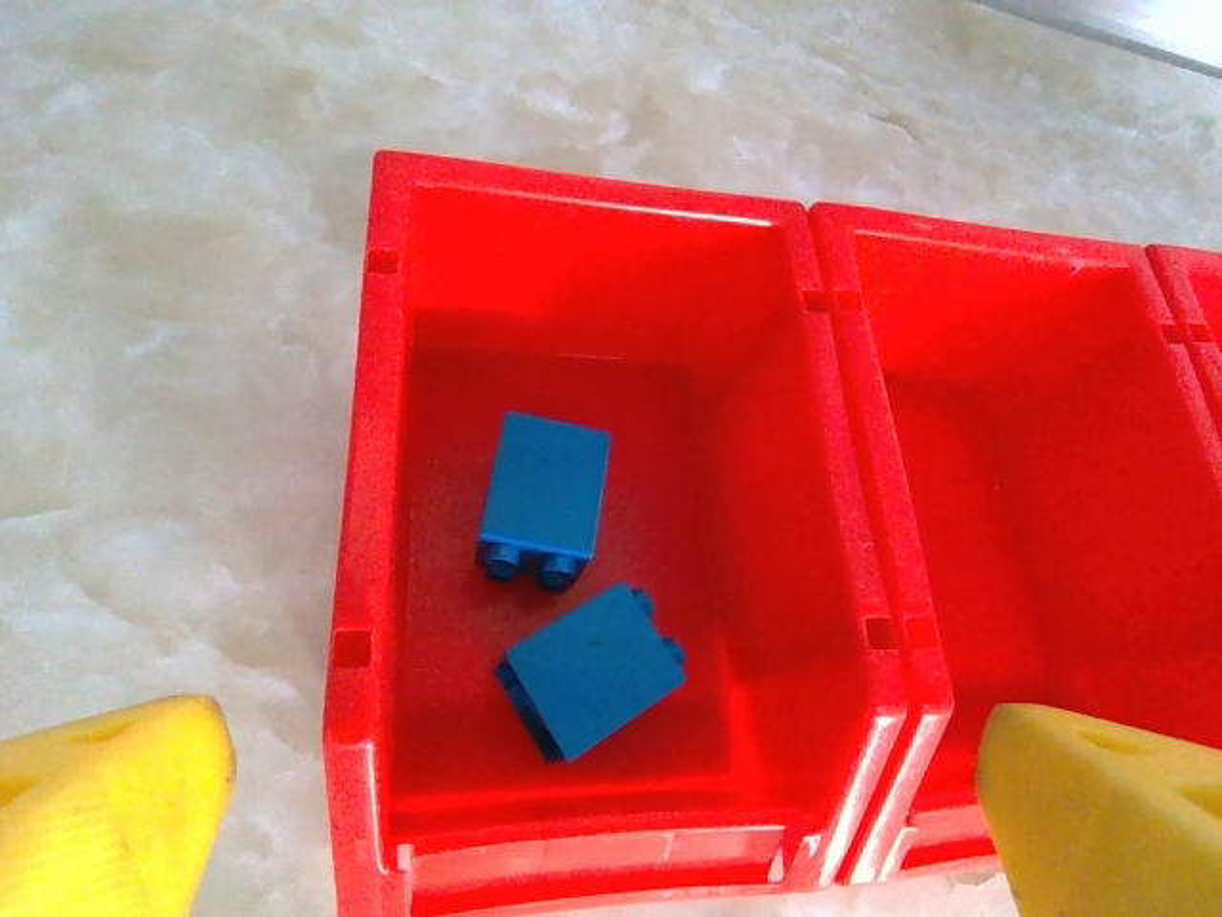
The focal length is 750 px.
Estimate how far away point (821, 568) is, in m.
0.183
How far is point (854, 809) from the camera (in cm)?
17.7
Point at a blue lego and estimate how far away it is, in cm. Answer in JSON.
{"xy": [587, 673], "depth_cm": 19.6}
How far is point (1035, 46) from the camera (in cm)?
41.3
